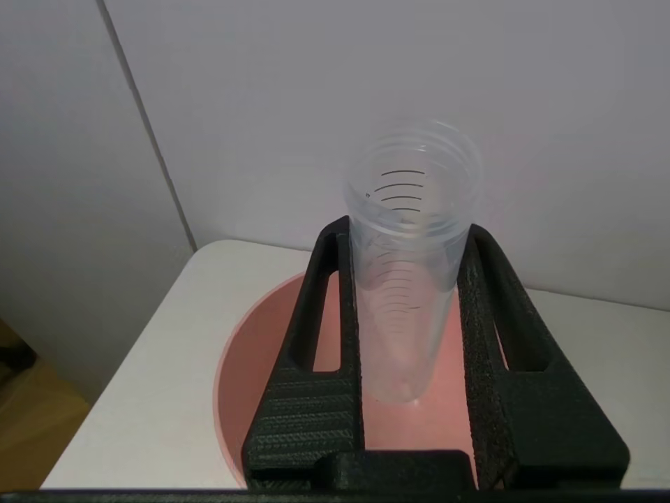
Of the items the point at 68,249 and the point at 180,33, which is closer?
the point at 180,33

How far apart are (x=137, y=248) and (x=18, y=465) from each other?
944mm

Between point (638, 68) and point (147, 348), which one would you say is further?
point (147, 348)

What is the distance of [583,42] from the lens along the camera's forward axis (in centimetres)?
21.1

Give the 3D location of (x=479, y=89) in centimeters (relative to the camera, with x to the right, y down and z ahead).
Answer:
(8.0, -8.9, 24.3)

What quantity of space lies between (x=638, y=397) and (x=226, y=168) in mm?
329

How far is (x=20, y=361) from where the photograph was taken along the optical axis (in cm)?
123.0

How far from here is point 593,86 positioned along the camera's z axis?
0.224m

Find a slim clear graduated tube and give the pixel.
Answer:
(409,265)

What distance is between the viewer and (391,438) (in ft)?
0.894

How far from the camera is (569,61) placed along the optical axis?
0.718 ft

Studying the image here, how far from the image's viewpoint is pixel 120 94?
0.311m

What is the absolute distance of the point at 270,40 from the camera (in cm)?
25.5

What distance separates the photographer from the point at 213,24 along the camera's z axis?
10.09 inches

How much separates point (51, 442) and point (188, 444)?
1.045 metres

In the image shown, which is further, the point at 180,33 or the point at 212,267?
the point at 212,267

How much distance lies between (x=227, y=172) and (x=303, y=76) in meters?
0.107

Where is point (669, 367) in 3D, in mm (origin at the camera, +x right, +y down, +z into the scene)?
(235, 82, 298)
